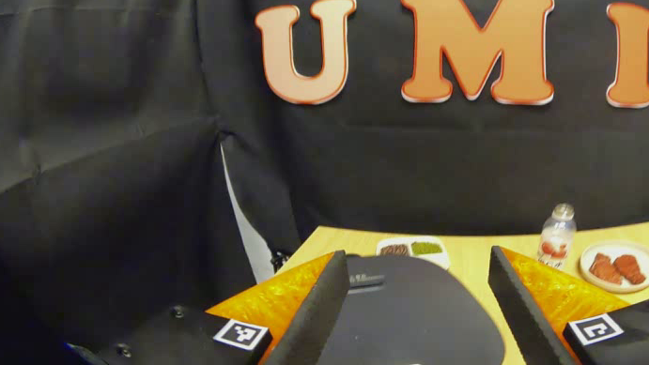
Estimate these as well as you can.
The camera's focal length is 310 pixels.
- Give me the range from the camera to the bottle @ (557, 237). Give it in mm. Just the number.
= 403
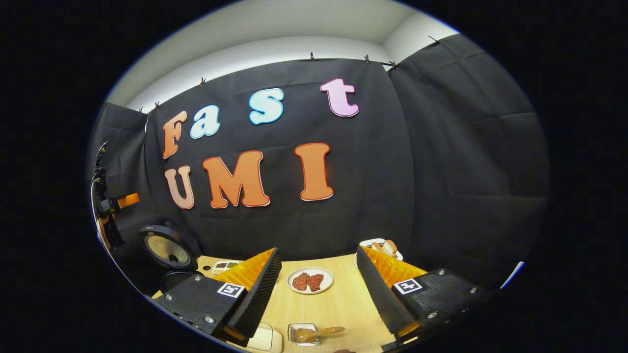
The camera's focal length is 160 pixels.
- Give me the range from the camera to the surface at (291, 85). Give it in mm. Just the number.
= 693
